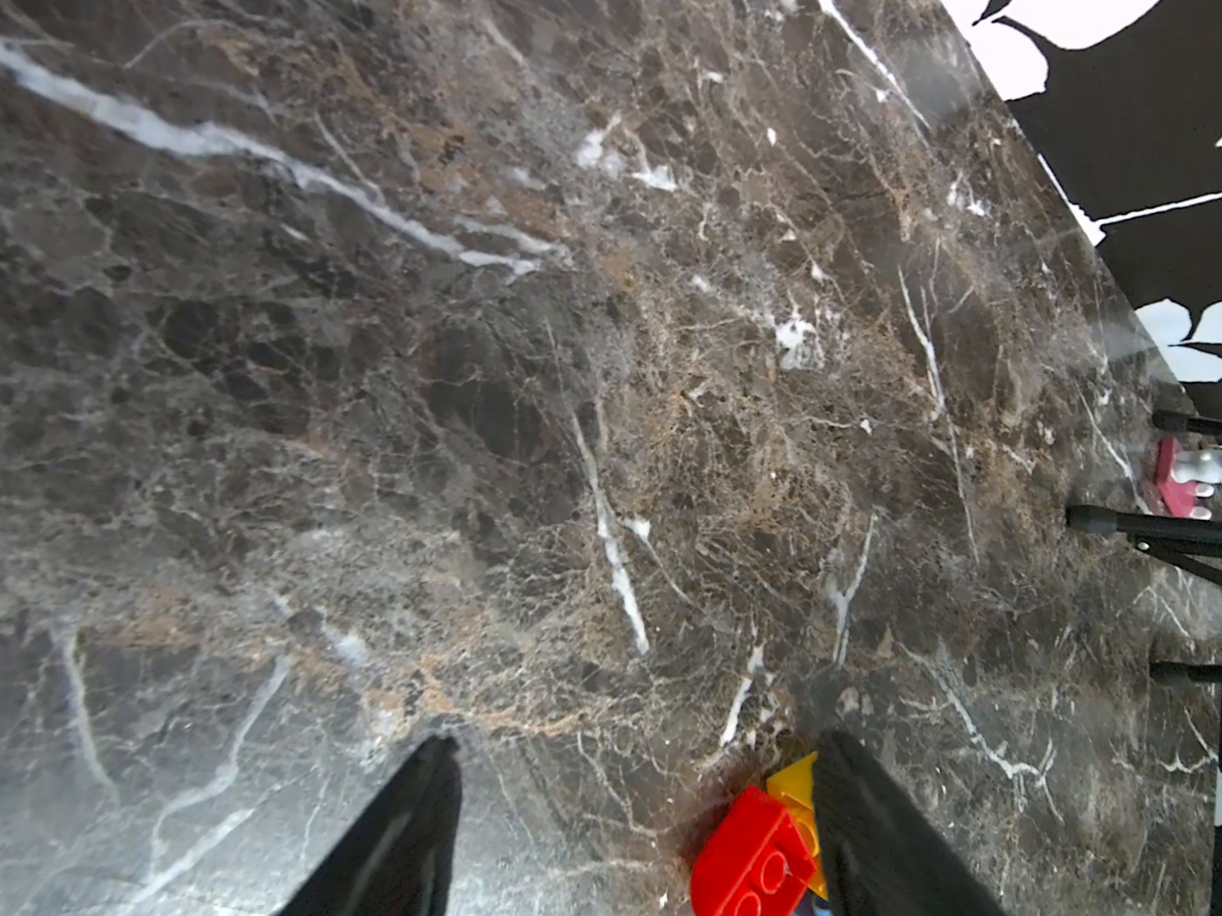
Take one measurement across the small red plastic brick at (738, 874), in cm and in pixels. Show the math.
True size ≈ 4.0 cm
Edge pixels: (702, 853), (795, 908)
Size in the image = √((795 − 702)² + (908 − 853)²) = 108 px
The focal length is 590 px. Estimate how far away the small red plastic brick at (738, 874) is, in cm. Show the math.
Distance from the camera = focal length × true size / size in the image = 590 × 4.0 / 108 = 21.9 cm
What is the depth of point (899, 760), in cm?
29.6
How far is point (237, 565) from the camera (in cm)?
14.7
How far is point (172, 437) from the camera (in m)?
0.141
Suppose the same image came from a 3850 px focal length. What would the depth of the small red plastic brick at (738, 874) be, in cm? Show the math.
Distance from the camera = focal length × true size / size in the image = 3850 × 4.0 / 108 = 142.6 cm
